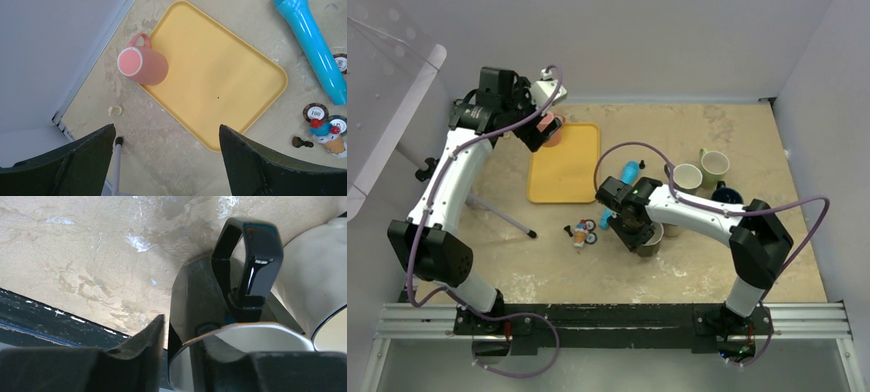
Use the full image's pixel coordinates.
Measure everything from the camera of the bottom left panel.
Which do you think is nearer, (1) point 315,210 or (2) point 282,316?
(2) point 282,316

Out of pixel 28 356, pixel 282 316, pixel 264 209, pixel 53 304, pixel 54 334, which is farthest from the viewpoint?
pixel 54 334

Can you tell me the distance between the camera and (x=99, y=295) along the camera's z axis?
0.211m

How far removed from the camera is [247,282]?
7.9 cm

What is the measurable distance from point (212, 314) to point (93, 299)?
0.569 ft

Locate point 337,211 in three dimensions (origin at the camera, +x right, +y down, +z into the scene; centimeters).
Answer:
(13.8, -7.3, 15.1)

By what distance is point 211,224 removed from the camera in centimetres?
15.7

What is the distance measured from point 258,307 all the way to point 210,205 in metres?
0.099

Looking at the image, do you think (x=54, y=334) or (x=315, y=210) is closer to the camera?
(x=315, y=210)

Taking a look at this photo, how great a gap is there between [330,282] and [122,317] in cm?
21.8

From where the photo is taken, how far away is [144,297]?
21.5 centimetres

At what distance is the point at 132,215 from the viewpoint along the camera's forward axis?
150 millimetres

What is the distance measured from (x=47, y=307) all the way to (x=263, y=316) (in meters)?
0.246

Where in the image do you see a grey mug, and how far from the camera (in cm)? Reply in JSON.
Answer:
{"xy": [196, 294], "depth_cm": 11.0}

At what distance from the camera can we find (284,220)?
155 mm

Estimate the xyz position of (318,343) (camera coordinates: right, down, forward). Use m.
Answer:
(0.108, 0.036, 0.133)

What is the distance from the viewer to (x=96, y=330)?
253 mm

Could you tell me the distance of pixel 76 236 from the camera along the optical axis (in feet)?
0.527
